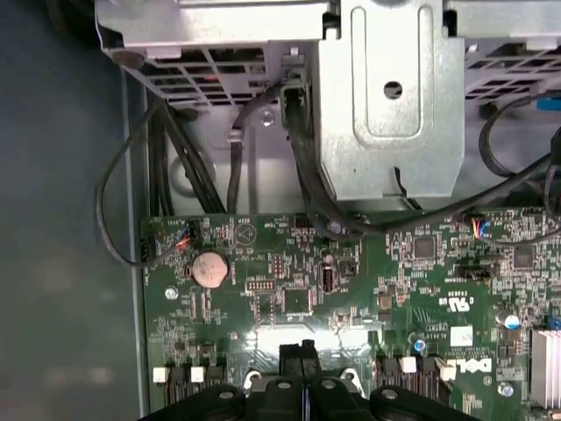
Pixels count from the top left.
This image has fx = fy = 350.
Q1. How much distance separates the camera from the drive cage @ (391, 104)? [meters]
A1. around 0.114 meters

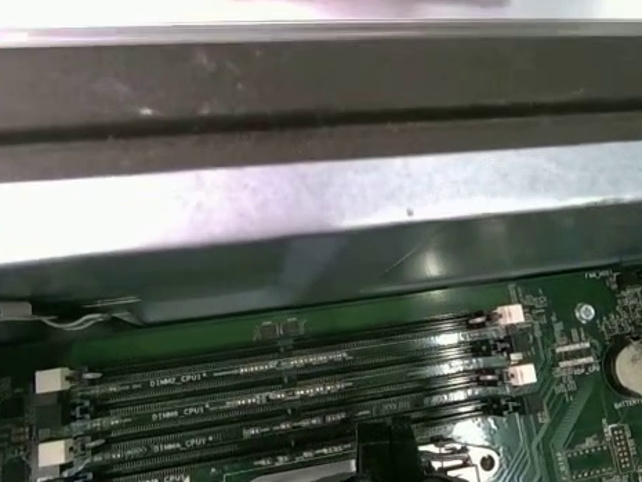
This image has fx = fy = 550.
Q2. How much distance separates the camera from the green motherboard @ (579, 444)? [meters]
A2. around 0.198 meters

